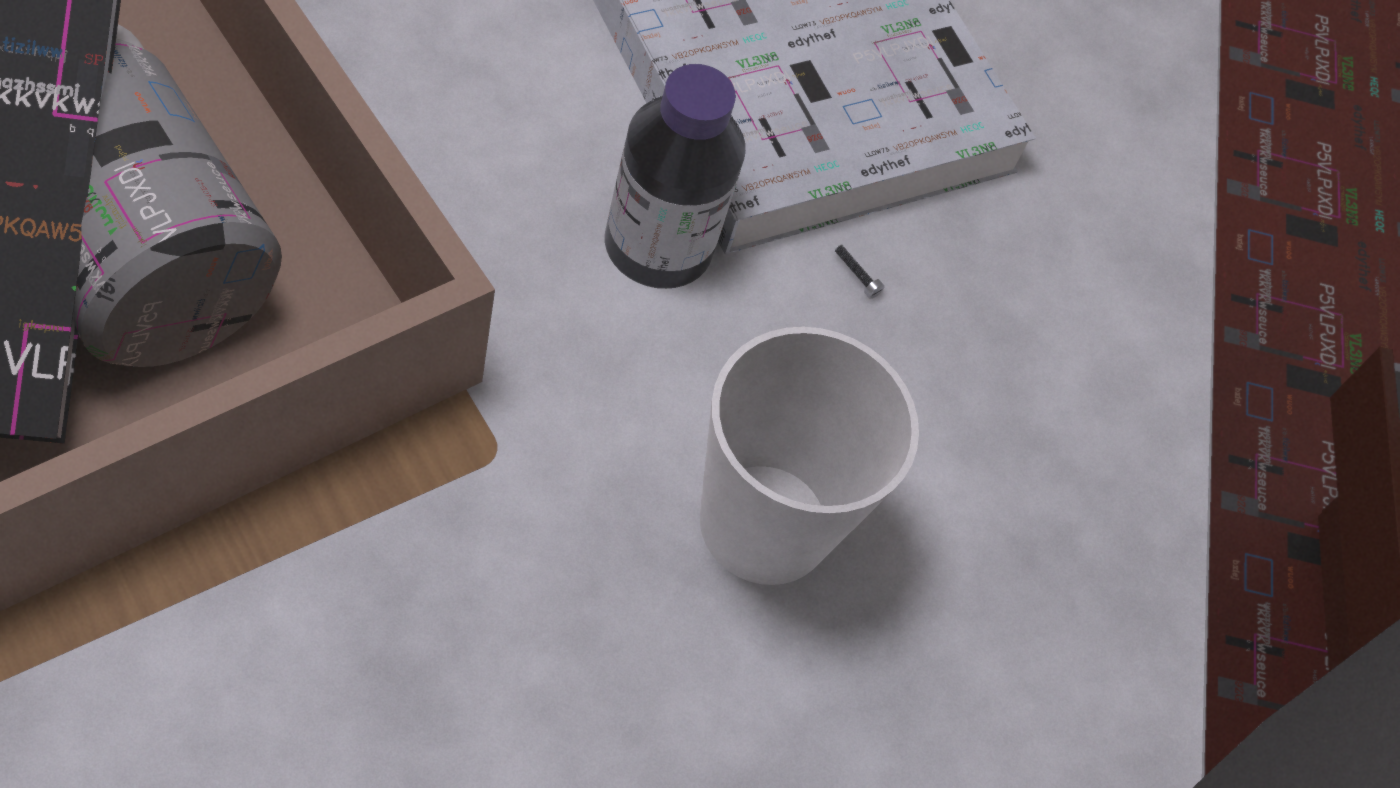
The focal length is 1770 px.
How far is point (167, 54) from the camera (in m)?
0.833
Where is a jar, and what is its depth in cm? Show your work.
Pixel: (164, 226)
Edges: (88, 190), (262, 217)
Span in the image = sqrt((262 - 88)**2 + (217 - 190)**2) = 176 px
Actual span ~ 6.7 cm
Depth = focal length * actual span / span in the image = 1770 * 6.7 / 176 = 67.4 cm
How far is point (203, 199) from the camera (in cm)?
69.8
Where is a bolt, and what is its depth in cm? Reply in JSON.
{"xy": [860, 273], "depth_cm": 83.6}
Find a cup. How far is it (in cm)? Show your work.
Pixel: (801, 448)
Edges: (702, 533), (879, 355)
Span in the image = sqrt((879 - 702)**2 + (533 - 355)**2) = 251 px
Actual span ~ 10.8 cm
Depth = focal length * actual span / span in the image = 1770 * 10.8 / 251 = 76.2 cm
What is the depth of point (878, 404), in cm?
71.5
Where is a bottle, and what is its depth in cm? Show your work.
Pixel: (676, 180)
Edges: (621, 161), (733, 189)
Span in the image = sqrt((733 - 621)**2 + (189 - 161)**2) = 115 px
Actual span ~ 5.0 cm
Depth = focal length * actual span / span in the image = 1770 * 5.0 / 115 = 77.0 cm
